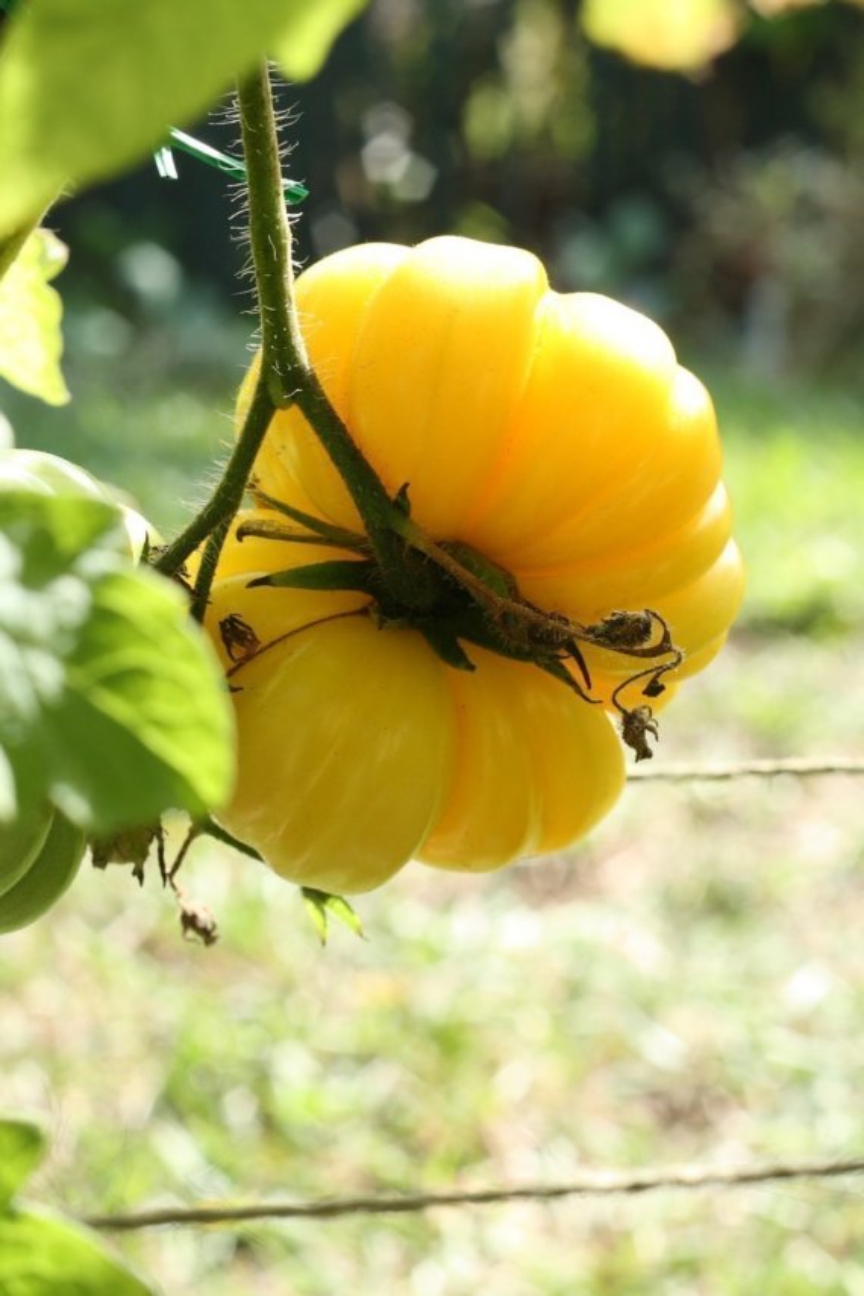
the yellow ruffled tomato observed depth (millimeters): 370
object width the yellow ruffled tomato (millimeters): 99
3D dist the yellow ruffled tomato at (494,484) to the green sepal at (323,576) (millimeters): 30
